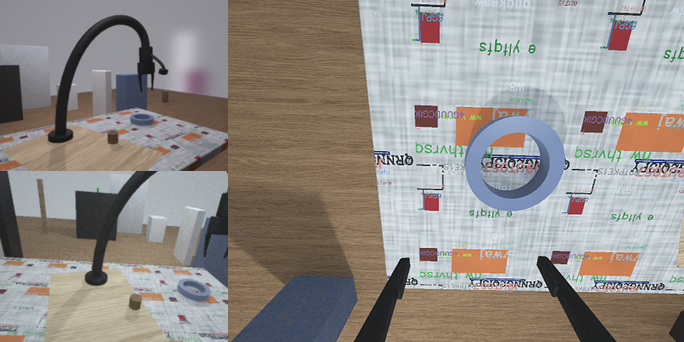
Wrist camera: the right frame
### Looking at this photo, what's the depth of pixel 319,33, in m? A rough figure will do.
About 0.70 metres

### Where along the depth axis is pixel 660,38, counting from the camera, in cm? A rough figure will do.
About 19 centimetres

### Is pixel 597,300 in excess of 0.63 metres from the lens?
Yes

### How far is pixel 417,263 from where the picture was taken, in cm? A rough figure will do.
About 27 centimetres

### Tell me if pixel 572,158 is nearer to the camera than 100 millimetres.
No

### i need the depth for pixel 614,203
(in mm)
About 247 millimetres

